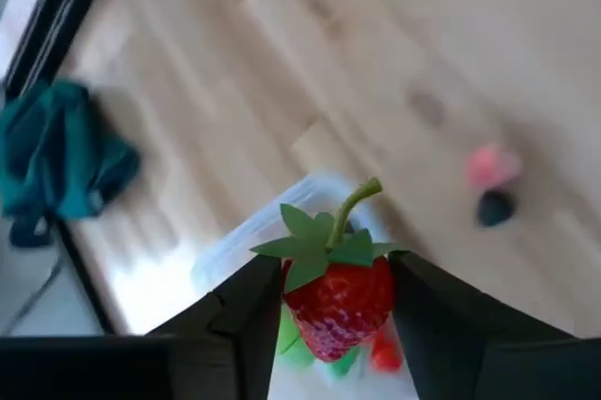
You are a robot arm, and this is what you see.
### How far left or right should I steer the arm to line up with the strawberry @ <337, 300> (centimeters)?
0.3 cm left

